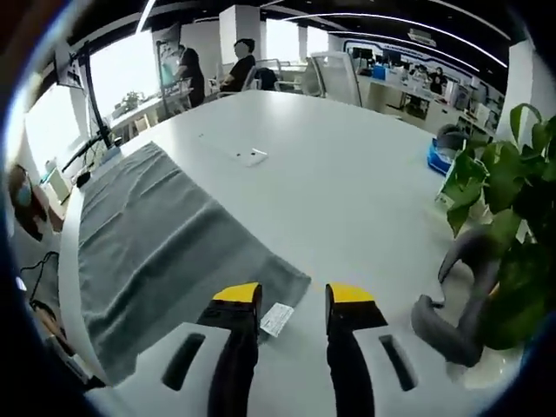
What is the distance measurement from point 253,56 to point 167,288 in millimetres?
2437

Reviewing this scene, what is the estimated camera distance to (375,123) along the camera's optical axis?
0.532 m

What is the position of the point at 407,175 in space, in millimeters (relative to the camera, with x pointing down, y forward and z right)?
(-55, 322, 247)

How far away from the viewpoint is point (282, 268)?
19.9 cm

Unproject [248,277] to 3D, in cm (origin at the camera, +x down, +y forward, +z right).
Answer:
(8.4, 19.1, -4.5)

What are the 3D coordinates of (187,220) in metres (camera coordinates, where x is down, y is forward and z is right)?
(0.027, 0.251, -0.154)

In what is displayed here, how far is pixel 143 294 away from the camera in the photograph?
15.9 cm

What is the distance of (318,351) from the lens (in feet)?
0.429

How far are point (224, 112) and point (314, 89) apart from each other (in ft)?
5.283

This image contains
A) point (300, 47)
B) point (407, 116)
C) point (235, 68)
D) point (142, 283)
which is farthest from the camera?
point (300, 47)

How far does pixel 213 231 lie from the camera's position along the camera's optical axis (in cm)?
23.6

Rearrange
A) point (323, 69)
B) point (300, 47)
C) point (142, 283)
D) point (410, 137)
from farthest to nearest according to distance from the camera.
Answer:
point (300, 47)
point (323, 69)
point (410, 137)
point (142, 283)

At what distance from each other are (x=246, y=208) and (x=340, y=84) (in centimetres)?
95.1

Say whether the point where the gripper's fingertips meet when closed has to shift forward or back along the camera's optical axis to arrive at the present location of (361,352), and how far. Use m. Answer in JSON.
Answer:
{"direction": "back", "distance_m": 0.083}

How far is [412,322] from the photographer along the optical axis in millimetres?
114

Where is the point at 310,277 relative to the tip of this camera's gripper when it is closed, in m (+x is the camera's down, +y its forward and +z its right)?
(0.027, 0.062, 0.014)

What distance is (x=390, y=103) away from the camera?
3.459 metres

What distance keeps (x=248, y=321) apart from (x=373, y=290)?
0.162 metres

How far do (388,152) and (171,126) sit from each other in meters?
0.796

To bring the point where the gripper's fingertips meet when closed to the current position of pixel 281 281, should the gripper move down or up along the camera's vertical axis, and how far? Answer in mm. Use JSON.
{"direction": "down", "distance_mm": 30}

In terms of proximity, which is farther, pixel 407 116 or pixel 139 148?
pixel 407 116

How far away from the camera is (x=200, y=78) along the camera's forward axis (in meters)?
1.944

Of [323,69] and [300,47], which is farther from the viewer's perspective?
[300,47]

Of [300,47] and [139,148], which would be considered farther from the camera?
[300,47]

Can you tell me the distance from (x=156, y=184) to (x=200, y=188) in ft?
0.409

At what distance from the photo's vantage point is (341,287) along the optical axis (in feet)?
0.325

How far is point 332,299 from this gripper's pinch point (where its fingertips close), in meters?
0.041
